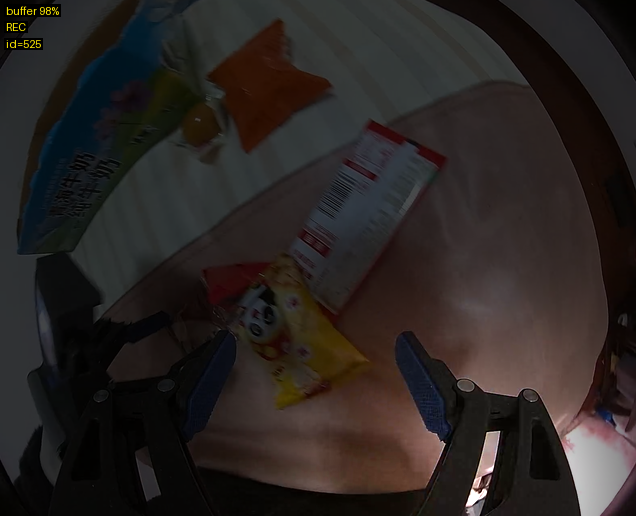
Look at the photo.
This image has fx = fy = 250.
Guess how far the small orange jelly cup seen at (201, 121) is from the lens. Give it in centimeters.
Looks like 17.7 cm.
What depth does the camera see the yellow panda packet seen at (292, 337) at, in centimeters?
17.5 cm from the camera.
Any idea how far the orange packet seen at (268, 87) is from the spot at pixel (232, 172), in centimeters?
Around 7.5 cm.
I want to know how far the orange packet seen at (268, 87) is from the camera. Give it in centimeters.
I'd say 15.7 cm.
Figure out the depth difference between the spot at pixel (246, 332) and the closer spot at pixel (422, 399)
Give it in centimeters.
Depth difference is 11.3 cm.
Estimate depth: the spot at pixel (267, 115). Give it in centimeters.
Somewhere near 16.9 cm.
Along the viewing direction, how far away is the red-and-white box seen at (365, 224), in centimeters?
It's about 16.6 cm away.
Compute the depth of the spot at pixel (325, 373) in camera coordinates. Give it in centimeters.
The spot at pixel (325, 373) sits about 17.0 cm away.
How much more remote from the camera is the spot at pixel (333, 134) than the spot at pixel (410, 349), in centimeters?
Roughly 7.2 cm farther from the camera.
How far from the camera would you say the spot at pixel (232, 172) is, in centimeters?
Estimated at 18.5 cm.
